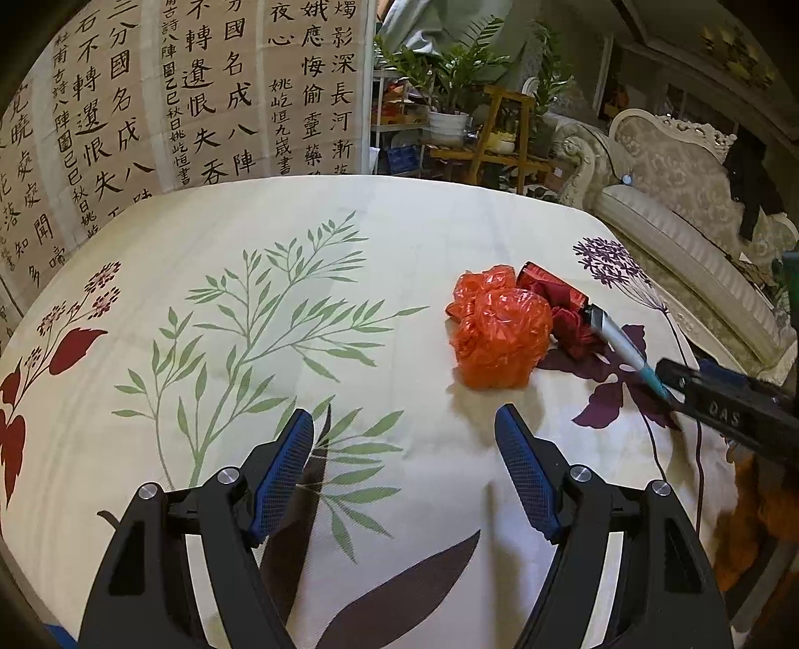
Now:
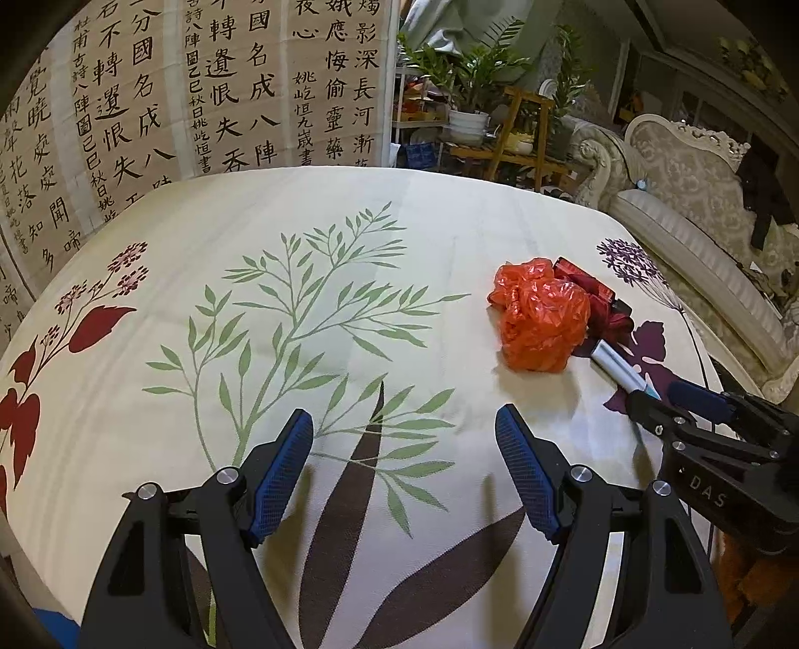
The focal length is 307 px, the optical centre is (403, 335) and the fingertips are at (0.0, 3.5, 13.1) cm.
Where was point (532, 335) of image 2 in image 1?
[485, 353]
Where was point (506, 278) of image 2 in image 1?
[466, 289]
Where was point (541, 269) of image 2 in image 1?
[500, 278]
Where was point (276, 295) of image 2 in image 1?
[233, 315]
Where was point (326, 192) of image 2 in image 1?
[290, 205]
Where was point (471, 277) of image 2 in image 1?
[431, 288]
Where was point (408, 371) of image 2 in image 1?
[356, 393]
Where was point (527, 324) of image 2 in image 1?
[479, 341]
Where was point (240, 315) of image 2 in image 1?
[199, 337]
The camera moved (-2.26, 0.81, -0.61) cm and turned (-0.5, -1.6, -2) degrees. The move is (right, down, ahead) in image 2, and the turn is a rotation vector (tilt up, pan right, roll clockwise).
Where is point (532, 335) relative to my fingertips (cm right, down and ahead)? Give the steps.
In image 1: (485, 353)
Lens distortion: too large to triangulate
Depth ≈ 14.2 cm
Right of the camera ≈ 6.4 cm
Down from the camera ≈ 0.0 cm
Offset = (right, down, depth) - fingertips = (6.4, 0.0, 14.2) - (0.0, 3.5, 13.1) = (6.4, -3.5, 1.1) cm
If I closed now, would that point be between the fingertips? no
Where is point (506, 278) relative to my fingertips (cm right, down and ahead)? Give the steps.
In image 1: (466, 289)
Lens distortion: too large to triangulate
Depth ≈ 19.0 cm
Right of the camera ≈ 6.7 cm
Down from the camera ≈ -3.7 cm
Offset = (right, down, depth) - fingertips = (6.7, -3.7, 19.0) - (0.0, 3.5, 13.1) = (6.7, -7.2, 5.9) cm
If I closed now, would that point be between the fingertips? no
